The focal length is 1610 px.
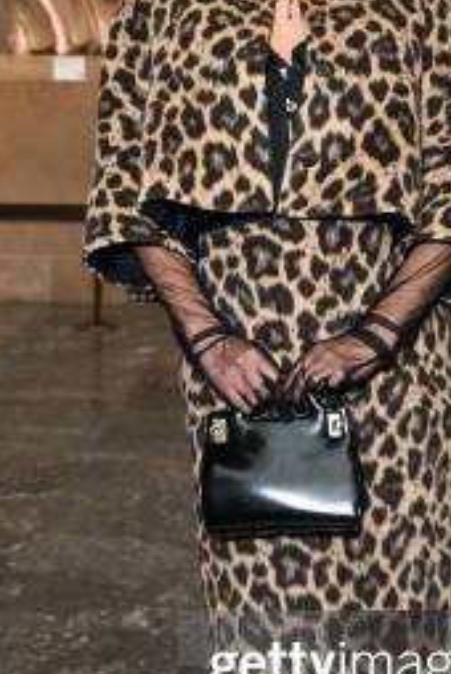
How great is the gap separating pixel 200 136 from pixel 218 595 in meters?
0.59

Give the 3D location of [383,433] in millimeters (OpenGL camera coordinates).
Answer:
(202, -124, -2048)

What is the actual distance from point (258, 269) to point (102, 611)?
2.31 meters

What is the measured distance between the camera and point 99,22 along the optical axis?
405 inches

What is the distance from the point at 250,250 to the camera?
203cm

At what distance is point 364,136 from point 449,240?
0.56 feet

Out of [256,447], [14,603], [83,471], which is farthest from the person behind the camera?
[83,471]

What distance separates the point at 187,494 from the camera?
209 inches

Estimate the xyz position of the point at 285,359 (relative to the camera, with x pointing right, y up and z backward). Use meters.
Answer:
(0.08, -0.03, -2.03)

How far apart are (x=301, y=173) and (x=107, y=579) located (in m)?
2.62

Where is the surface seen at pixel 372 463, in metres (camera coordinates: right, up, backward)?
(0.19, -0.16, -2.05)

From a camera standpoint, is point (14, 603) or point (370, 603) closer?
point (370, 603)

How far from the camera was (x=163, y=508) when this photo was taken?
16.9ft

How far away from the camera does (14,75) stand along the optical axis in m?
9.97

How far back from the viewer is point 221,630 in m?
2.10

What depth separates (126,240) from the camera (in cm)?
207

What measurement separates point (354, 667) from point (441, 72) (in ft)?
2.52

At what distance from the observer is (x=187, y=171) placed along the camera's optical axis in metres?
2.01

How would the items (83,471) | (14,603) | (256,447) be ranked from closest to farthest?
1. (256,447)
2. (14,603)
3. (83,471)

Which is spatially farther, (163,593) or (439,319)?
(163,593)

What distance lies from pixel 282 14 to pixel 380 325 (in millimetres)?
405

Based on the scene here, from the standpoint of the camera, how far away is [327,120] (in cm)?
198
